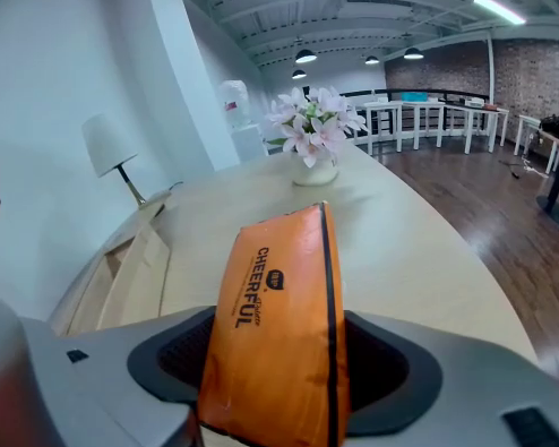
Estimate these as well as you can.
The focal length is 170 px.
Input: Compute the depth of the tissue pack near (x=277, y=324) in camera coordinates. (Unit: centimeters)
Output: About 8.9 cm from the camera.
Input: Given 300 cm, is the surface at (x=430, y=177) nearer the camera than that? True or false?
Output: True
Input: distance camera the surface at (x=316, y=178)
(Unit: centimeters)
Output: Approximately 35.5 cm.
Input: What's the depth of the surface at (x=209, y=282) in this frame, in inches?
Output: The camera is 9.3 in from the surface at (x=209, y=282).
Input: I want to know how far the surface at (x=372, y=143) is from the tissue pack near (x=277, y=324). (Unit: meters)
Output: Somewhere around 3.303 m.
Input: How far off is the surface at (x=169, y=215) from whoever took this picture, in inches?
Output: That's 20.0 in.
